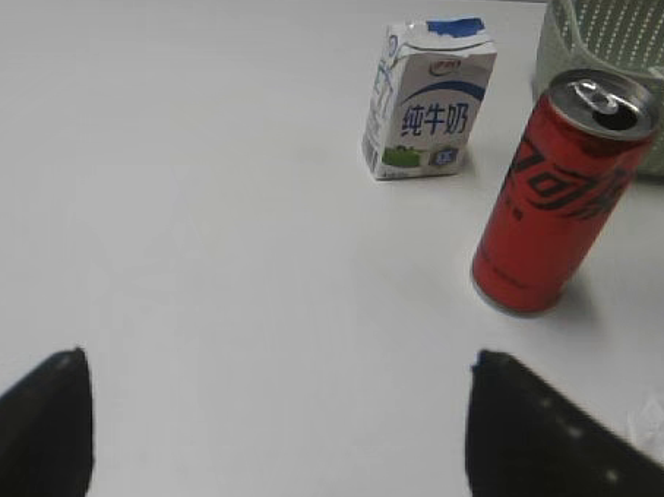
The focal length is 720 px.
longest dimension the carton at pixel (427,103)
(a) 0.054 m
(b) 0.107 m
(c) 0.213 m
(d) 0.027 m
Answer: (b)
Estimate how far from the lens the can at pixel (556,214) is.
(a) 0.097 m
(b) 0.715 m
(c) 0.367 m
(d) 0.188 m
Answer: (c)
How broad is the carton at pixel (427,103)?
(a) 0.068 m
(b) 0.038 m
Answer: (a)
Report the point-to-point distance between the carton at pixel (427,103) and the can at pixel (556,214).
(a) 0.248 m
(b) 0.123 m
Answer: (b)
